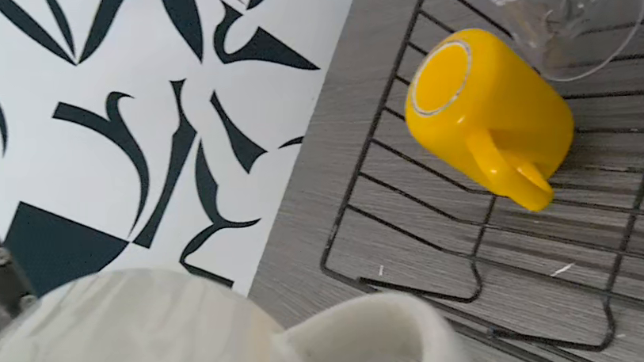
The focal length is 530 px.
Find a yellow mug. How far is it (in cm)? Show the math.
Position in the image: (488, 116)
Opposite edges: (421, 65), (562, 160)
Size in pixels = sqrt((562 - 421)**2 + (160 - 65)**2) = 170 px
Physical size ~ 11.3 cm
Depth = focal length * physical size / size in pixels = 530 * 11.3 / 170 = 35.2 cm
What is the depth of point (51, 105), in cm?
60.9
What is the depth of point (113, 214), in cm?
66.1
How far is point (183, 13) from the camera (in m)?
0.669
